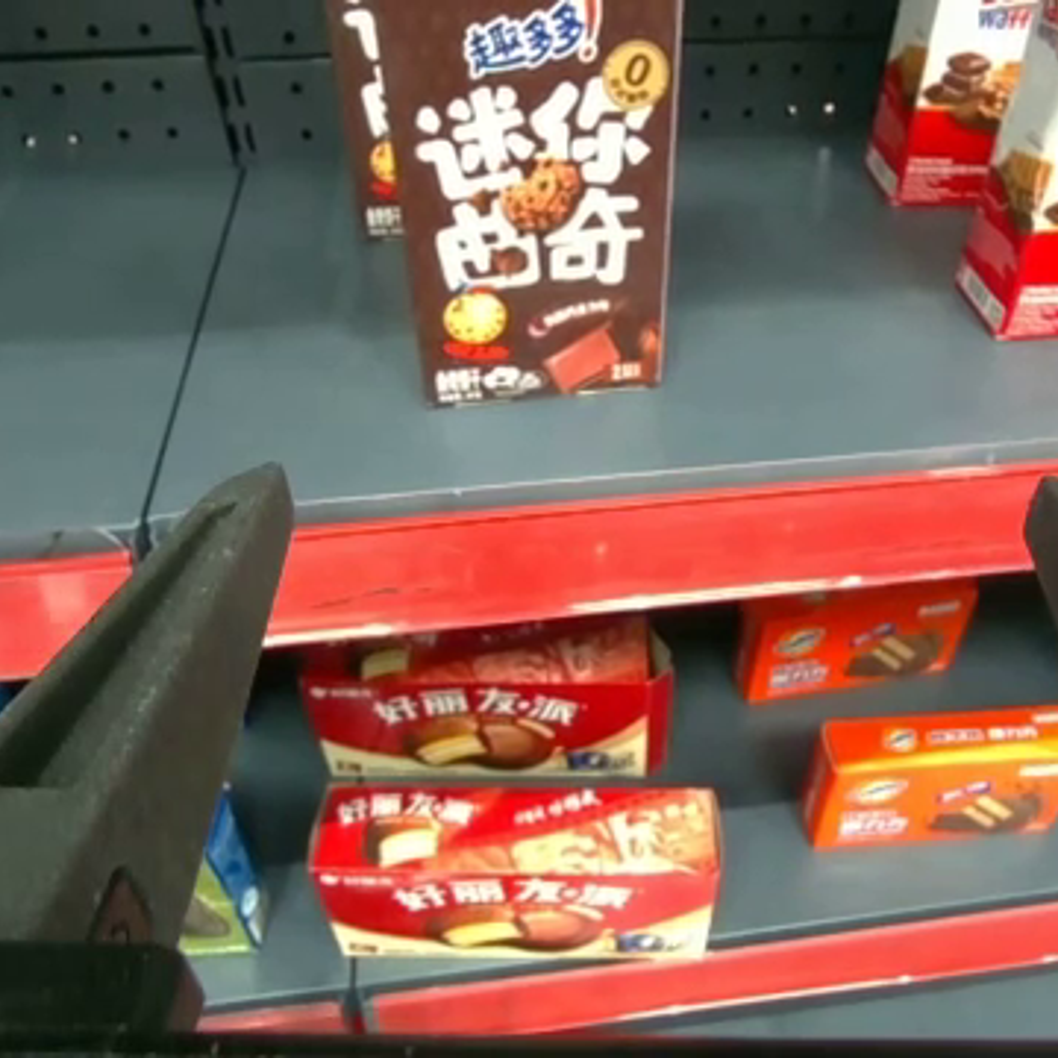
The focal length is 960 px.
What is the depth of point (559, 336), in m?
0.351
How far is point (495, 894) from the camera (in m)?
0.568
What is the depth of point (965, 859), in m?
0.686
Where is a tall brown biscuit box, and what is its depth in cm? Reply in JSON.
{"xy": [533, 83], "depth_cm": 28.8}
